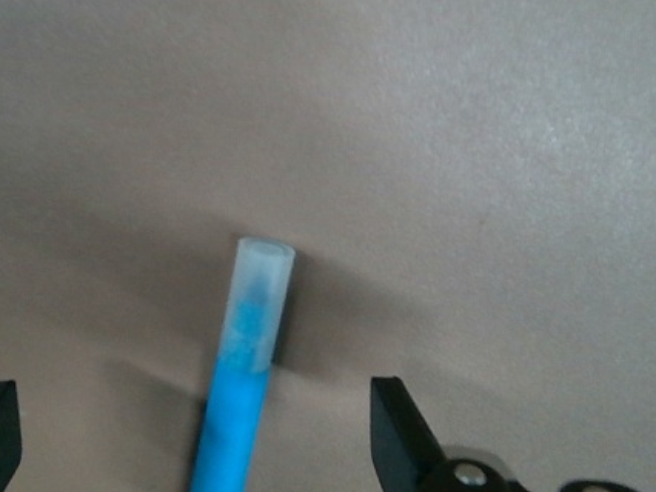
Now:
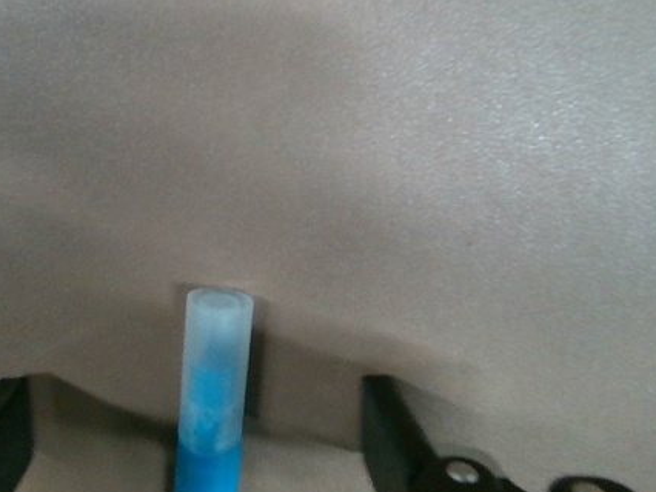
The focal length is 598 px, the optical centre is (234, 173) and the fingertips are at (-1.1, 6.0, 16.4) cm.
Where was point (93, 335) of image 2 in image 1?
[152, 267]
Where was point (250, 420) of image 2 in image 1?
[278, 353]
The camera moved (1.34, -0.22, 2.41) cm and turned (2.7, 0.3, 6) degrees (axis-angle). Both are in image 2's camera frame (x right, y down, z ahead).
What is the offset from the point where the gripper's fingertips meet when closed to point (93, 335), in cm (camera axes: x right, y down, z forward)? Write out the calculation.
Same point in image 1: (152, 267)
Lens distortion: small
With the camera's turn undone = (152, 267) rotated by (-2.7, -0.3, -6) degrees = (160, 304)
Disparity in x = 160 - 93 = 67 px
Pixels from centre = 160 - 234 = -74 px
Depth = (focal length * move right - pixels from centre * move ahead) / disparity = (598 * 1.34 - (-74) * 2.41) / 67 = (801.32 - (-178.34)) / 67 = 979.66 / 67 = 14.6 cm
Right of the camera = (x - centre x) * depth / focal length = (93 - 234) * 14.6 / 598 = -3.4 cm
Down from the camera = (y - centre y) * depth / focal length = (335 - 173) * 14.6 / 598 = 4.0 cm
From the fingertips = (right, down, depth) - fingertips = (-3.4, 4.0, 14.6) - (-1.1, 6.0, 16.4) = (-2.3, -2.0, -1.8) cm
If I closed now, would that point be between the fingertips? no
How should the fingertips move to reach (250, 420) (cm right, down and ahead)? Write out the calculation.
Same point in image 1: (278, 353)
Lens distortion: small
With the camera's turn undone = (278, 353) rotated by (-2.7, -0.3, -6) degrees = (296, 379)
Disparity in x = 296 - 250 = 46 px
Pixels from centre = 296 - 234 = 62 px
Depth = (focal length * move right - pixels from centre * move ahead) / disparity = (598 * 1.34 - 62 * 2.41) / 46 = (801.32 - 149.42) / 46 = 651.9 / 46 = 14.2 cm
Right of the camera = (x - centre x) * depth / focal length = (250 - 234) * 14.2 / 598 = 0.4 cm
Down from the camera = (y - centre y) * depth / focal length = (420 - 173) * 14.2 / 598 = 5.9 cm
From the fingertips = (right, down, depth) - fingertips = (0.4, 5.9, 14.2) - (-1.1, 6.0, 16.4) = (1.5, -0.1, -2.2) cm
If I closed now, would that point be between the fingertips? yes
